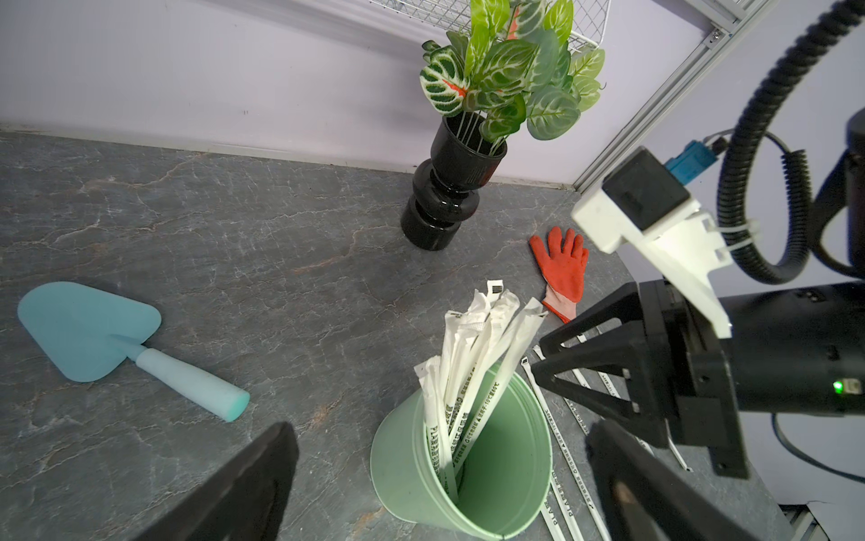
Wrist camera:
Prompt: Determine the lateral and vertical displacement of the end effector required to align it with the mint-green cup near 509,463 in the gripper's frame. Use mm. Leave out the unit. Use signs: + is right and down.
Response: [60, 161]

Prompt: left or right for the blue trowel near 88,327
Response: left

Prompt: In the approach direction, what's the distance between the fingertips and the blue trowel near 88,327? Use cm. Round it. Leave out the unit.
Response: 16

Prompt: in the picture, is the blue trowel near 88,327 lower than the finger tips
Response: no

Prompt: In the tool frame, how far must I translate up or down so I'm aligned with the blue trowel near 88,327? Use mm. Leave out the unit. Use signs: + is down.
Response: 83

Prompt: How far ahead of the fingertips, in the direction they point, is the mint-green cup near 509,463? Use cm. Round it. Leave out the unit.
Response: 9

